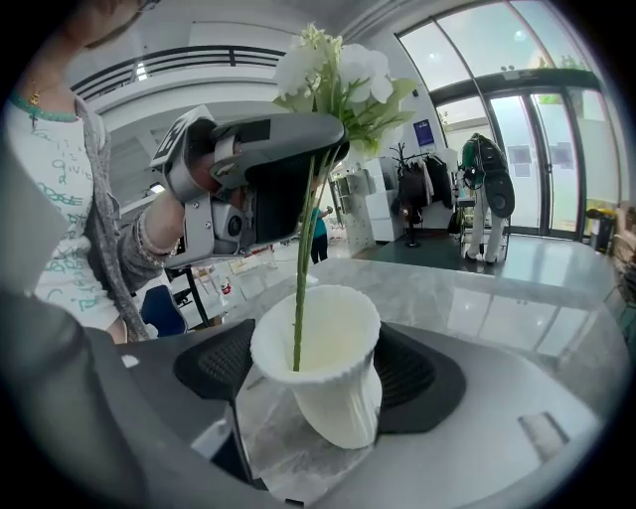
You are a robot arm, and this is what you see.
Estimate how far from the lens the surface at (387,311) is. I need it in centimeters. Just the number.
35.5
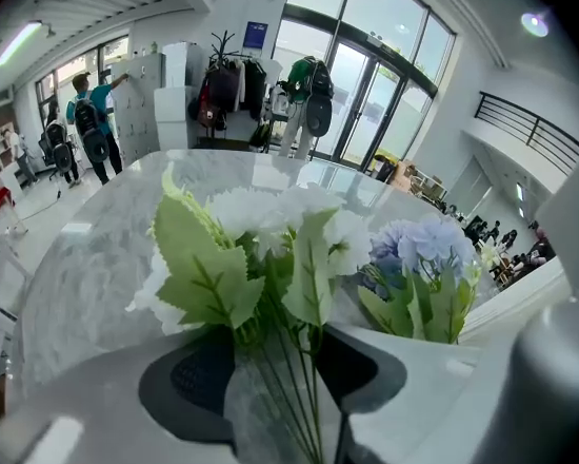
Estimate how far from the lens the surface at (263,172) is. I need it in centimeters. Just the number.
32.0
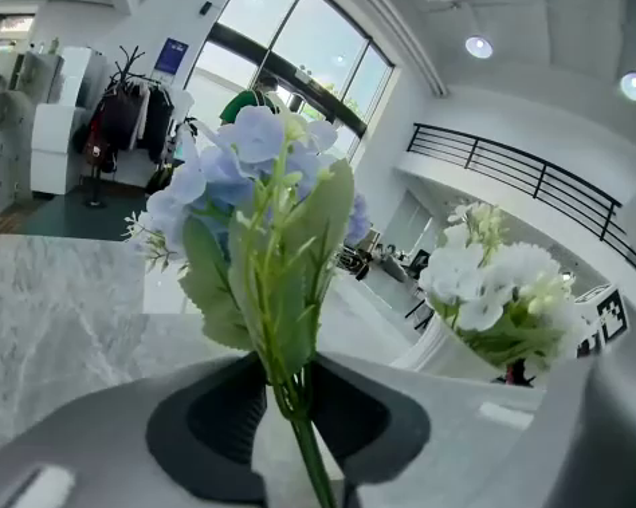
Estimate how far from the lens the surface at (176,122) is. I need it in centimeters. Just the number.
185.0
